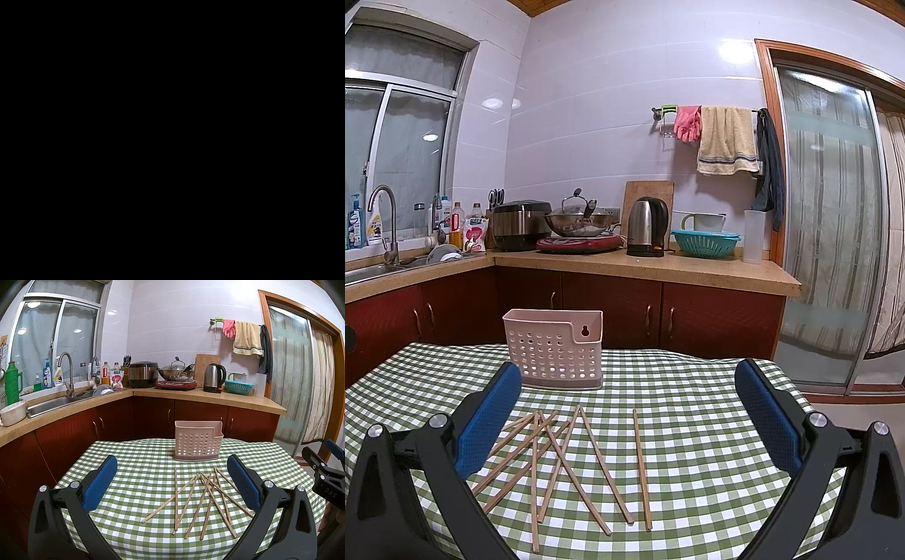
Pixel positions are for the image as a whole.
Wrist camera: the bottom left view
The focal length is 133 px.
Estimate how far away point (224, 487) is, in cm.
35.7
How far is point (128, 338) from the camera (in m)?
1.484
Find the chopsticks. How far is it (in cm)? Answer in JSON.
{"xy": [200, 501], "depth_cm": 30.9}
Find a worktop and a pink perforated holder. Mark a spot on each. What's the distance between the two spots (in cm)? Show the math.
Worktop: at (140, 462), depth ≈ 47.3 cm
Pink perforated holder: at (197, 440), depth ≈ 46.6 cm
Offset in the image plane ≈ 23.0 cm
Depth offset = 47.3 − 46.6 = 0.7 cm
Straight-line distance = √(offset in the image plane² + depth offset²) = √(23.0² + 0.7²) = 23.0 cm
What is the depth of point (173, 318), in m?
1.201
